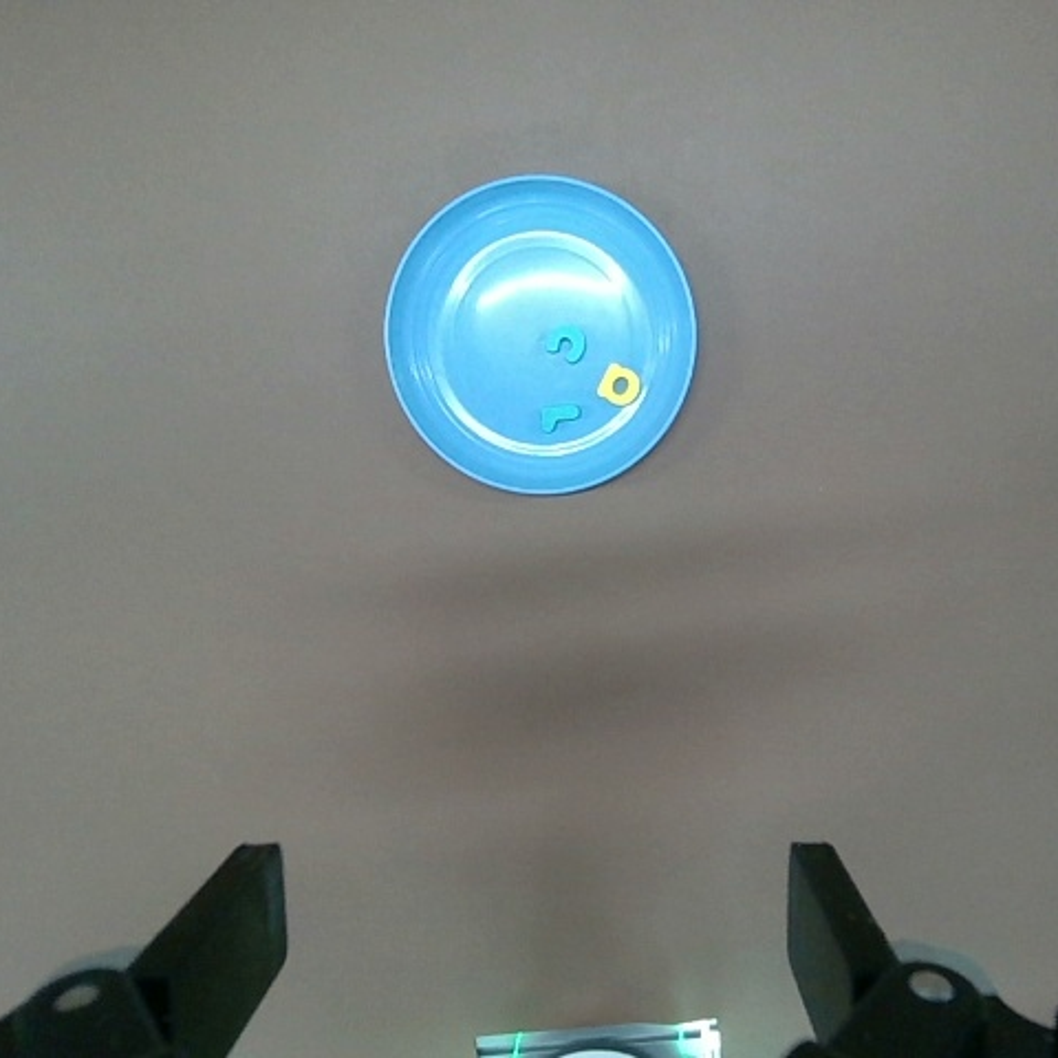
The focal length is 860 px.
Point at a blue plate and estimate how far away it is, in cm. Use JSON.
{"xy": [538, 309], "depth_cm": 55.4}
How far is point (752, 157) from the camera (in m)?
0.538
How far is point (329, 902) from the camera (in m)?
0.656
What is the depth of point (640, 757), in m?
0.626
